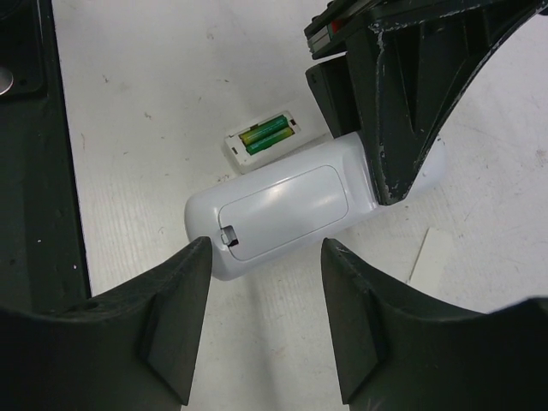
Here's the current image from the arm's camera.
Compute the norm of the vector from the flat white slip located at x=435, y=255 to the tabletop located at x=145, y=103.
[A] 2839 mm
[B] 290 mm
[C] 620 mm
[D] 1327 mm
B
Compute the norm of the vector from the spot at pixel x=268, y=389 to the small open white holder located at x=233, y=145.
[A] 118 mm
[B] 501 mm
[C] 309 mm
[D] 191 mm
D
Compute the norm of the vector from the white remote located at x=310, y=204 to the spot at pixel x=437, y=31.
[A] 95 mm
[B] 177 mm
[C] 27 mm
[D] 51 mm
A
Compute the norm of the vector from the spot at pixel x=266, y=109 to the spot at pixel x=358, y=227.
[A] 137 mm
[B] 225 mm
A
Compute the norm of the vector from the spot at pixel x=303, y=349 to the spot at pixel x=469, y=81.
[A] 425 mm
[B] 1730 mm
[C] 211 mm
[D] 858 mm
C
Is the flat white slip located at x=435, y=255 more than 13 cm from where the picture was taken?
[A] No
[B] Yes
B
